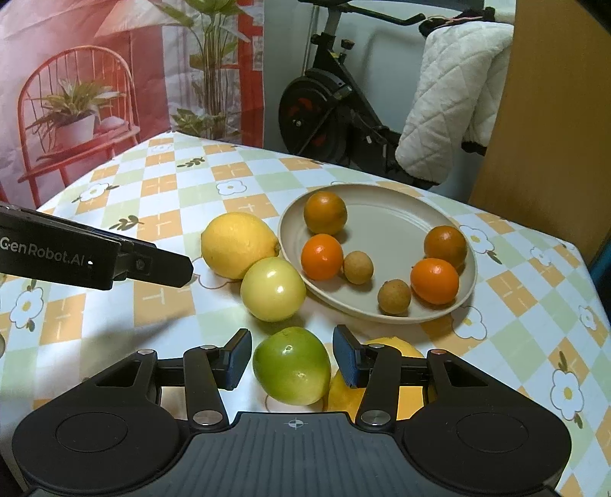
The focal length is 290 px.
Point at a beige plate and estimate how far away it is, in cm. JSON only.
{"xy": [389, 225], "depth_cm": 30.2}
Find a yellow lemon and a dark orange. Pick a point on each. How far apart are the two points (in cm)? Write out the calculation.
Yellow lemon: at (236, 240), depth ≈ 21.5 cm
Dark orange: at (321, 254), depth ≈ 22.5 cm
Difference in the image plane ≈ 6.6 cm
Depth difference = 22.5 - 21.5 = 1.0 cm
Straight-line distance = √(difference in the image plane² + depth difference²) = √(6.6² + 1.0²) = 6.7 cm
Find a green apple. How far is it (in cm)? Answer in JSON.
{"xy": [291, 366], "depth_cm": 13.2}
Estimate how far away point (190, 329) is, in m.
0.21
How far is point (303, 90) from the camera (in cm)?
109.9
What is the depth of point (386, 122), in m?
1.19
